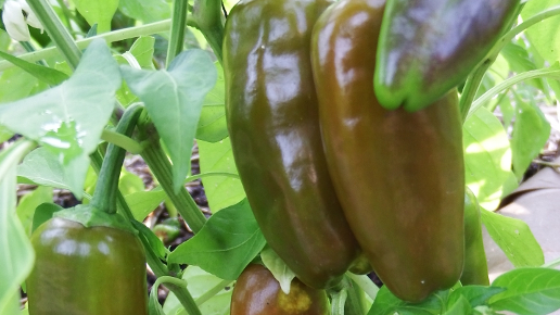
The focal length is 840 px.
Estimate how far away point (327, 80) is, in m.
0.273
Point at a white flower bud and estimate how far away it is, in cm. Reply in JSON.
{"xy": [18, 19], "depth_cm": 35.0}
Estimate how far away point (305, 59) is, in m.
0.288
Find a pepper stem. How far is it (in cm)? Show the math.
Position in the image: (114, 164)
Edge pixels: (100, 210), (132, 104)
Span in pixels = √((132 - 100)² + (210 - 104)²) = 111 px
Physical span ≈ 4.3 cm
Depth = focal length × physical span / span in pixels = 840 × 4.3 / 111 = 32.5 cm
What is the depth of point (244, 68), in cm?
29.3
